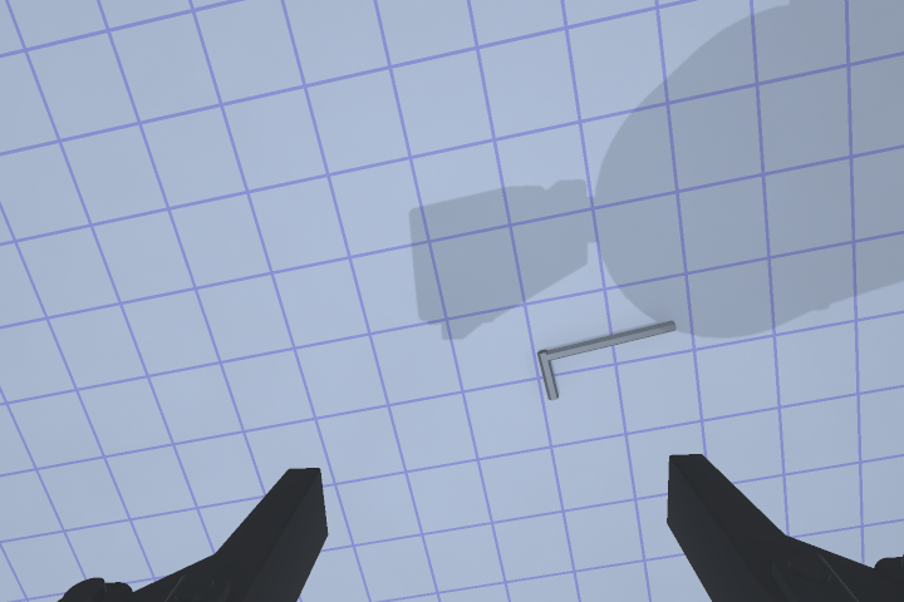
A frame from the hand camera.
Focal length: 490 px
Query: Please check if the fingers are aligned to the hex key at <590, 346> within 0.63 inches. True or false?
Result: false
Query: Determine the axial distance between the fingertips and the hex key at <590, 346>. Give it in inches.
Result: 3.0 inches
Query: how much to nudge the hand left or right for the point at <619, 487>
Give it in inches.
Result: right: 2.0 inches
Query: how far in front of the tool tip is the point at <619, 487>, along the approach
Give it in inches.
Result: 3.3 inches
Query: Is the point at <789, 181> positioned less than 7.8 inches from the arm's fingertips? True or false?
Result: true
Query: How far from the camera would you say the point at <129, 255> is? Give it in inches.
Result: 6.9 inches
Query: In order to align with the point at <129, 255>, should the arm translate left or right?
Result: left
